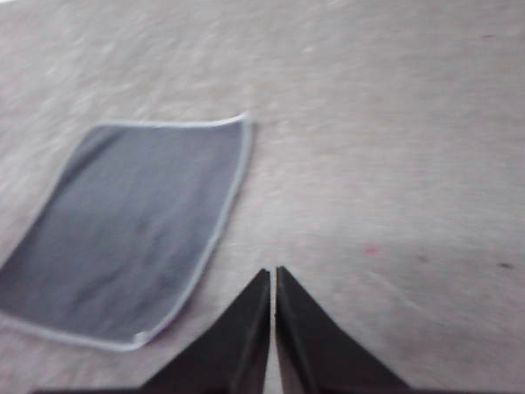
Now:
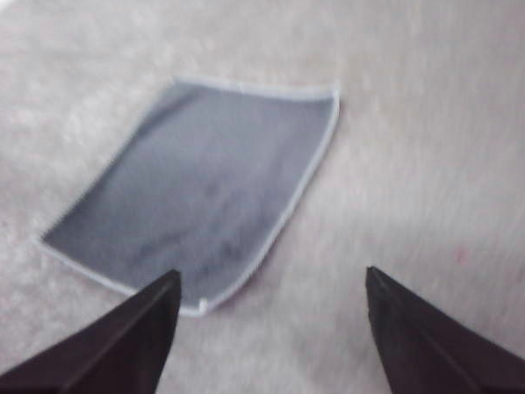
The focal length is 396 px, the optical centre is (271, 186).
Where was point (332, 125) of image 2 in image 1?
[247, 147]
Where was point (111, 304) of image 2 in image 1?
[54, 353]
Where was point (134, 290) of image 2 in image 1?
[77, 335]
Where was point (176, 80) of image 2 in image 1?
[94, 126]
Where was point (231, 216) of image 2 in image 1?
[163, 247]
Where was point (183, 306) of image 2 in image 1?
[121, 342]
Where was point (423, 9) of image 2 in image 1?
[315, 31]
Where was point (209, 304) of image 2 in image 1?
[147, 336]
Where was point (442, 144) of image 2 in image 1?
[343, 150]
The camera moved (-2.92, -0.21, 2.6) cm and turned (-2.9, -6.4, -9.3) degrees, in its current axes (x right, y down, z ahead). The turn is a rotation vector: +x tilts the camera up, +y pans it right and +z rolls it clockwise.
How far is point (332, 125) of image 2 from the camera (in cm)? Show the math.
Same point in image 1: (247, 147)
Lens distortion: small
With the camera's turn undone = (247, 147) rotated by (2.9, 6.4, 9.3) degrees = (299, 127)
Shift in x = 299 - 332 = -33 px
Pixels from centre = 299 - 271 = 28 px
Depth = (focal length * move right - pixels from centre * move ahead) / shift = (396 * (-2.92) - 28 * 2.6) / (-33) = (-1156.32 - 72.8) / (-33) = -1229.12 / (-33) = 37.2 cm
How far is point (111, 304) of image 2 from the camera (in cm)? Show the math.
Same point in image 1: (54, 353)
Lens distortion: small
With the camera's turn undone = (54, 353) rotated by (2.9, 6.4, 9.3) degrees = (91, 291)
Shift in x = 91 - 111 = -20 px
Pixels from centre = 91 - 271 = -180 px
Depth = (focal length * move right - pixels from centre * move ahead) / shift = (396 * (-2.92) - (-180) * 2.6) / (-20) = (-1156.32 - (-468)) / (-20) = -688.32 / (-20) = 34.4 cm
